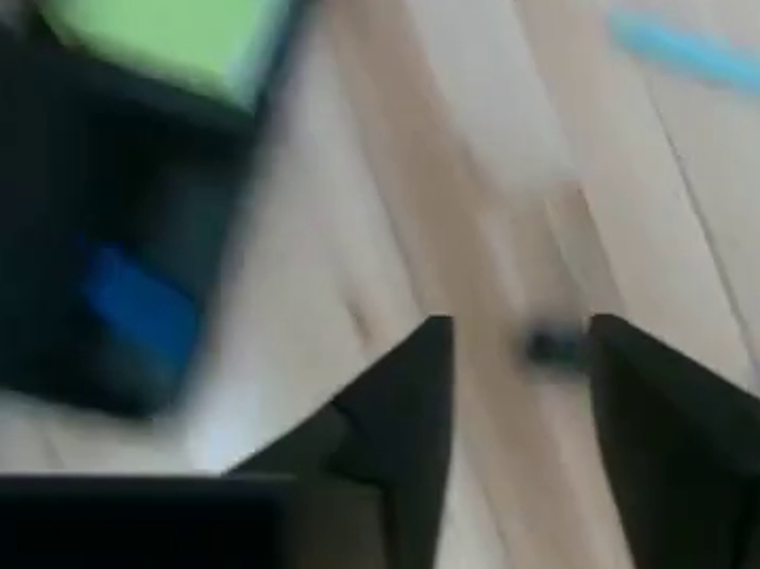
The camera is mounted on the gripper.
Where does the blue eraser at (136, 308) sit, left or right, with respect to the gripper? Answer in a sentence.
The blue eraser at (136, 308) lies to the gripper's left.

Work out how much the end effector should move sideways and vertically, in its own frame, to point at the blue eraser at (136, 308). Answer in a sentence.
In the gripper frame, pointing the fingers straight at the blue eraser at (136, 308) calls for a shift of 12.4 centimeters left and 5.2 centimeters down.

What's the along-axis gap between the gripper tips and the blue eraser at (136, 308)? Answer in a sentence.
Moving straight along its axis, the tool tip reaches the level of the blue eraser at (136, 308) after 11.7 centimeters.

